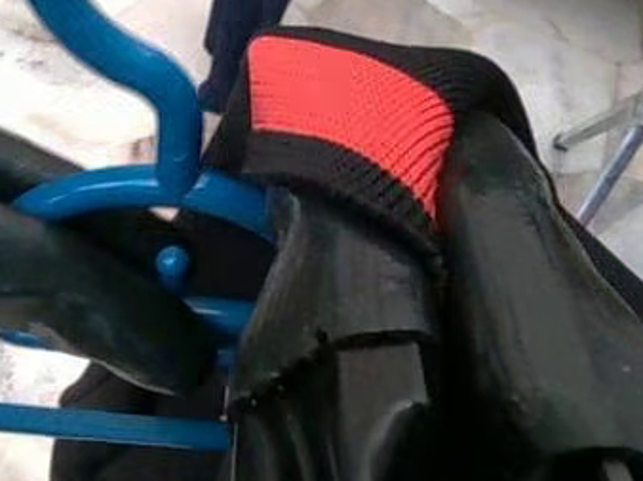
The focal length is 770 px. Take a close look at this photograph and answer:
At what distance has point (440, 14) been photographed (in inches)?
51.55

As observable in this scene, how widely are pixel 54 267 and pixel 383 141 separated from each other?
9.1 centimetres

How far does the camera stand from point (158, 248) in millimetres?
152

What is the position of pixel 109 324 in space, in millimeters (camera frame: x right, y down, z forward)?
(-40, 16, 144)

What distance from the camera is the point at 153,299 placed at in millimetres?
148

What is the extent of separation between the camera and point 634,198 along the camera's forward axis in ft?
3.904

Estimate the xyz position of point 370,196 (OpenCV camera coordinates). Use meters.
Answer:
(0.004, -0.004, 0.064)

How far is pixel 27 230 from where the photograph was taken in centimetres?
14.0

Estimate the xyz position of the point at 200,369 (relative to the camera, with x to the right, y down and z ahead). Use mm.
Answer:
(-24, 26, 155)

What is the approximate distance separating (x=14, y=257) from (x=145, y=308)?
0.026 metres

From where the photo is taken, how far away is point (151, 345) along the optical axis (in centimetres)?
14.6

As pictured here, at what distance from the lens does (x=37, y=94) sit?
105.1cm

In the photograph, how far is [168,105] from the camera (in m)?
0.113

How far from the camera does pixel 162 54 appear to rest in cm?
10.7

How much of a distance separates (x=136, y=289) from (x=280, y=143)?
85 millimetres

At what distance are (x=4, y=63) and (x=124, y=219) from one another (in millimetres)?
1036

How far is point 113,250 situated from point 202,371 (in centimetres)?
3.0
